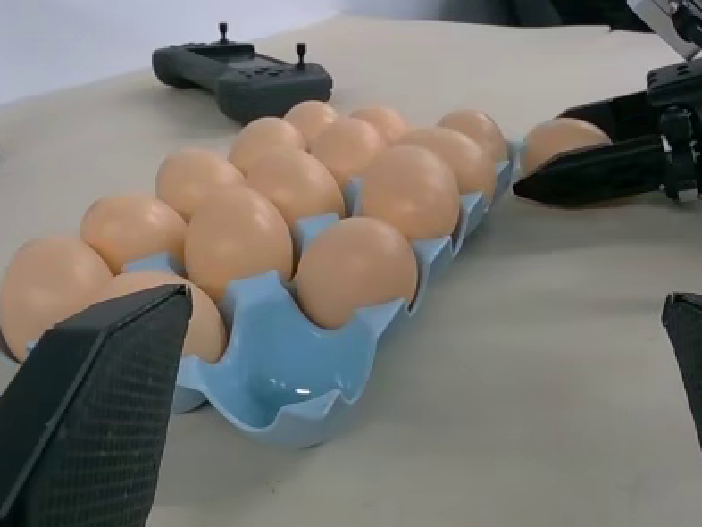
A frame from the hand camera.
Query: Measure how far the empty cup at (268, 383) and the point at (602, 477) are from each other. Roughly is fine. Tell me briefly.
Result: Just about 0.10m.
Query: Measure how far the point at (522, 192) and the point at (240, 517) are from each other. Roughly is fine. Tell me briefly.
Result: Just about 0.22m.
Query: Measure how far the point at (376, 150) and the point at (122, 422) are from each other. Roughly is fine. Tell me briefly.
Result: Just about 0.26m.
Query: Measure how far the point at (158, 422) and the point at (395, 222) are from each other. Roughly is fine. Tell me briefly.
Result: Just about 0.18m.
Query: how far away is the empty cup at (268, 383) from the camera in this shot
Roughly is fine. Tell me briefly.
Result: 0.22m or so.
Query: Which is more close to camera, the point at (602, 477) or the point at (158, 422)? Tell me briefly.
Result: That would be the point at (158, 422).
Query: Which sits closer to the camera, the point at (395, 222) or the point at (522, 192), in this frame? Tell me briefly.
Result: Should be the point at (395, 222).
